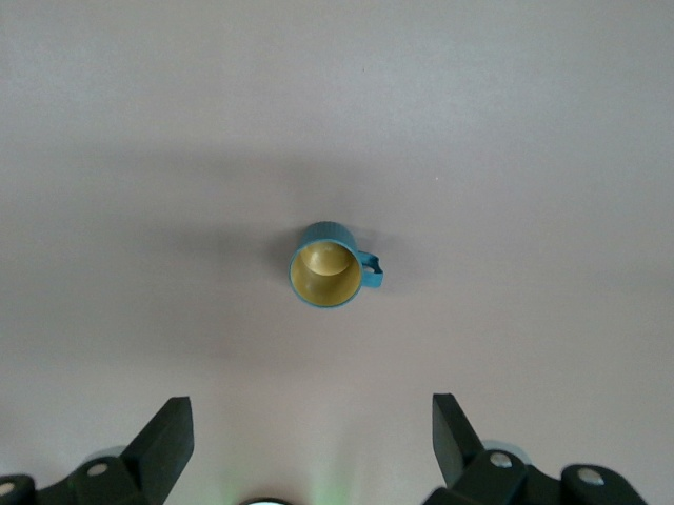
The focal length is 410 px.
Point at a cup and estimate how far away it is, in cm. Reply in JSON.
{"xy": [329, 270], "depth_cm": 53.8}
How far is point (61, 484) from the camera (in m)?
0.11
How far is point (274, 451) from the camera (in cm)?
63.8
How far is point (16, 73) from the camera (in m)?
0.47
